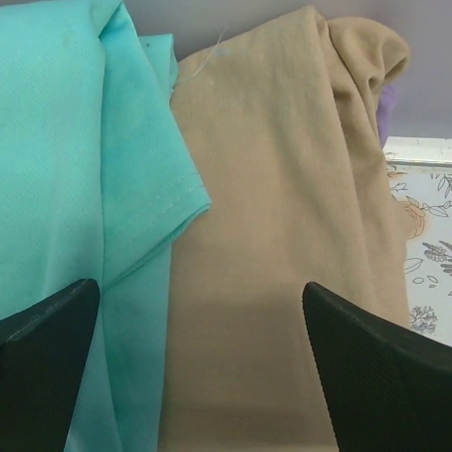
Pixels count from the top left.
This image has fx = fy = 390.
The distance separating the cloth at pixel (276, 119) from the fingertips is 3.5 in.
